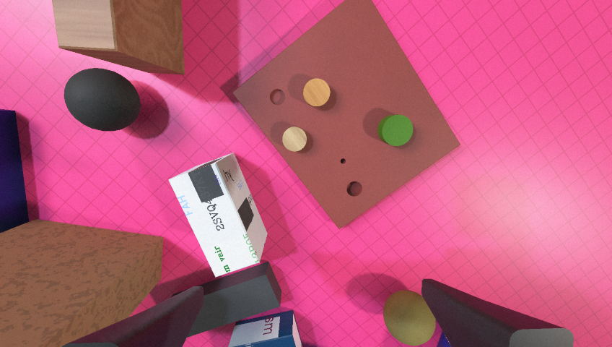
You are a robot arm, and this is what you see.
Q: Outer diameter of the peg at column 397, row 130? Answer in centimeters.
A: approximately 2.1 cm
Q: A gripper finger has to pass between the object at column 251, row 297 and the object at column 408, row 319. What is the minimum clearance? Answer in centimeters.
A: approximately 8.5 cm
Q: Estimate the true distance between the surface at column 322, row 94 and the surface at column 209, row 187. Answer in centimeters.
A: approximately 9.4 cm
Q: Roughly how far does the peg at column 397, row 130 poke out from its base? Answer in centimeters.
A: approximately 1.1 cm
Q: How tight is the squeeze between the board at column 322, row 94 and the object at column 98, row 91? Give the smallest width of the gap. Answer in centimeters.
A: approximately 6.2 cm
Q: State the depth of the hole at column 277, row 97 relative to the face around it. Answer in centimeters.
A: approximately 0.4 cm
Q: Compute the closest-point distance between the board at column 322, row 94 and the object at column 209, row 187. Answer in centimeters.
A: approximately 2.9 cm
